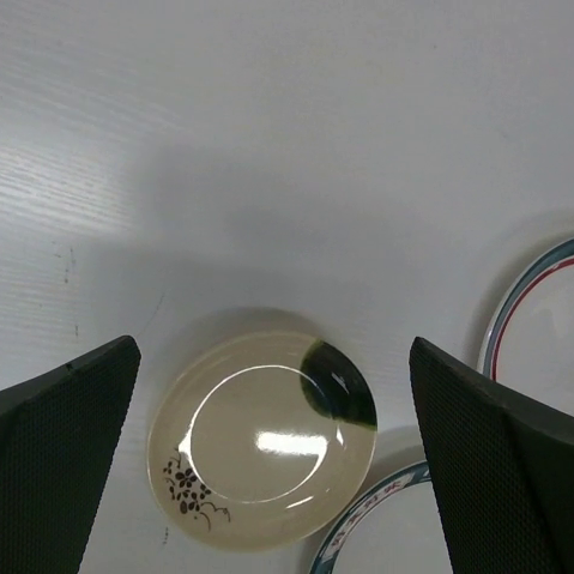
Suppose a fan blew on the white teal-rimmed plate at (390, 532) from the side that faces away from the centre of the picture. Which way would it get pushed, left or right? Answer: left
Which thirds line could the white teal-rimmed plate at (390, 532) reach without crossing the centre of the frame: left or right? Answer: right
